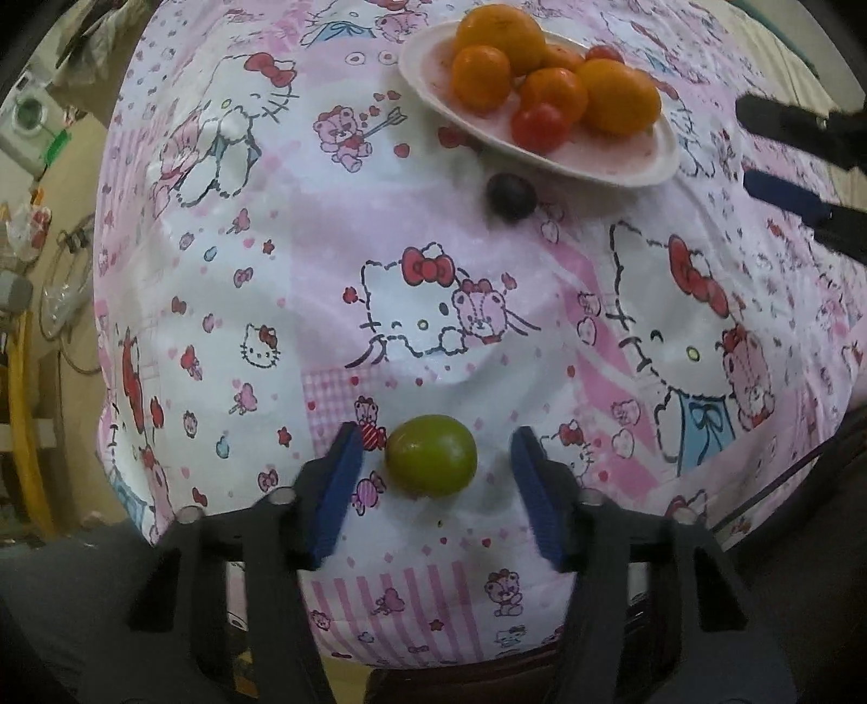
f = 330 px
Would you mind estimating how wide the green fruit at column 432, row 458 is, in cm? 3.1 centimeters
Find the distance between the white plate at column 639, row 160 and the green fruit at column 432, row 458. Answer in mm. 214 millimeters
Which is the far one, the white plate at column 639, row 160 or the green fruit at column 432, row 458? the white plate
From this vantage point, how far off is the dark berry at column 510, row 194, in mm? 141 millimeters
